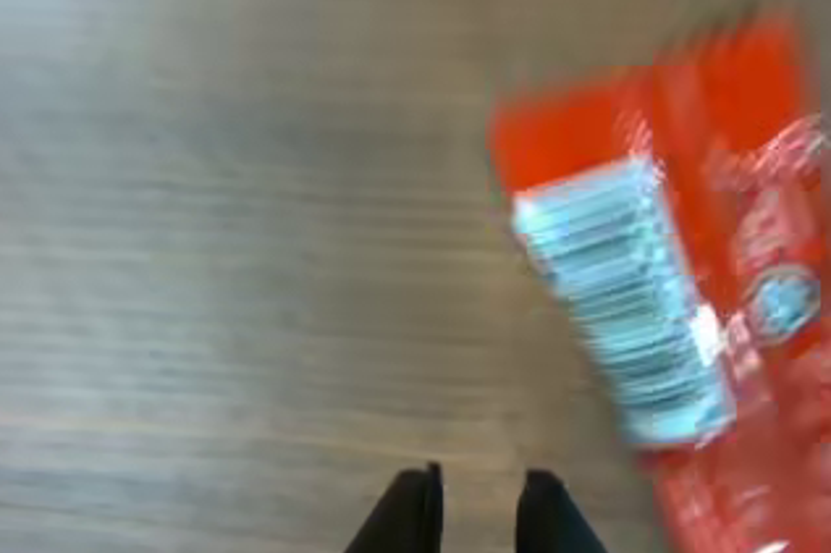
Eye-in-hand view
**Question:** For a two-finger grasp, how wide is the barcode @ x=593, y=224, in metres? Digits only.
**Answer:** 0.014

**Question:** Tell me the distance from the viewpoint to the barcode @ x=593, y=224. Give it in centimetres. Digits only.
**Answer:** 9.6

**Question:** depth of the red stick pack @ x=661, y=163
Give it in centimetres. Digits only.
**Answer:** 9.4

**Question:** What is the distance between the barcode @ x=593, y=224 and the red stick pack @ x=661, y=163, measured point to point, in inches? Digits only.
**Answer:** 0.4

